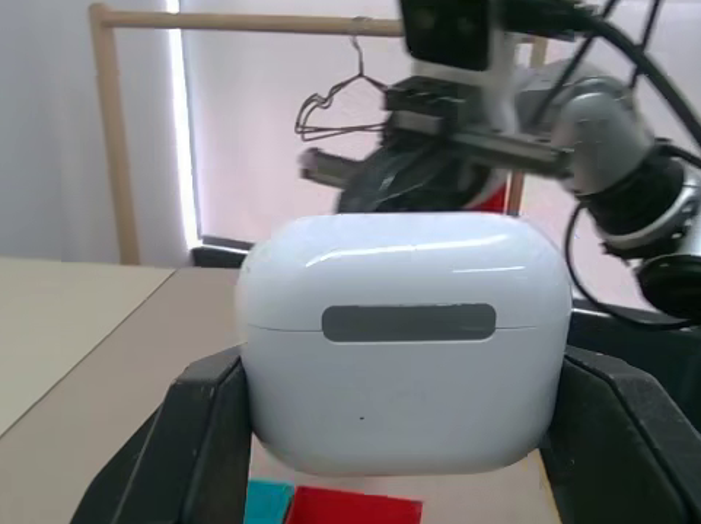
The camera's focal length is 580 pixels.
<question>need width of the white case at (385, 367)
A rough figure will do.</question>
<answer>roughly 5 centimetres</answer>
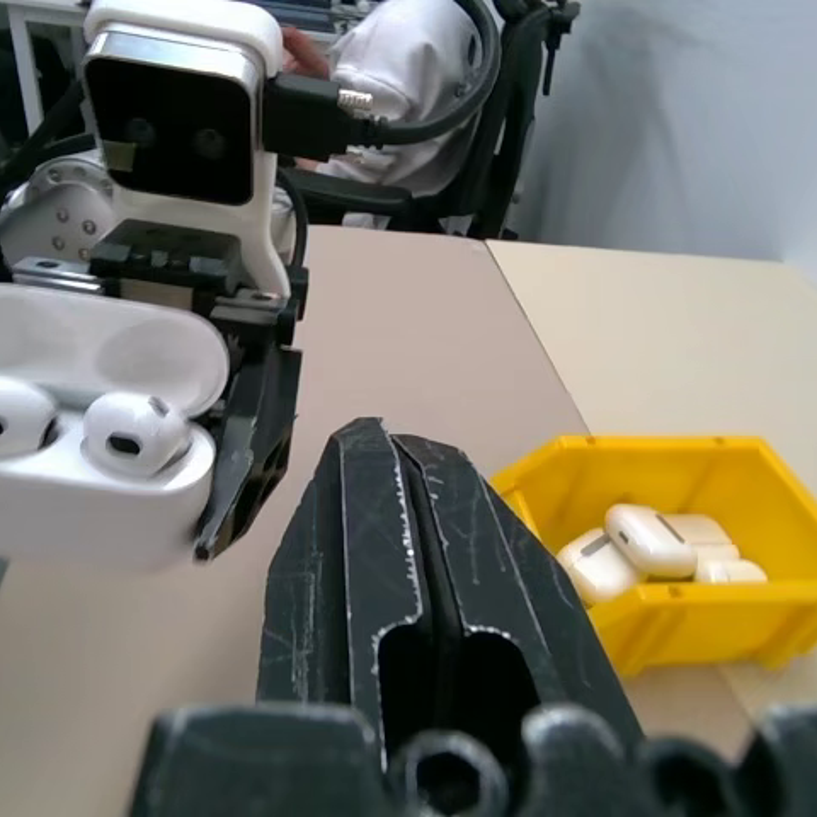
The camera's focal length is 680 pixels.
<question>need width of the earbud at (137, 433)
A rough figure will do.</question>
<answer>roughly 2 centimetres</answer>
